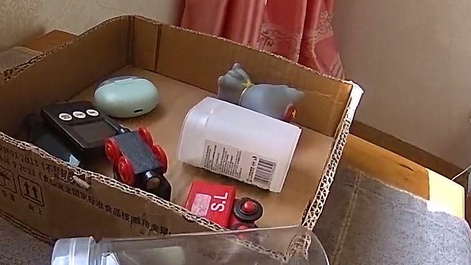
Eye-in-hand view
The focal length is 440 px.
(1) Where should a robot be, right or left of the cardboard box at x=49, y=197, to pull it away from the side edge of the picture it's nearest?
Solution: right
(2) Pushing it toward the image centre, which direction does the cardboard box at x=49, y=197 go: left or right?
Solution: right
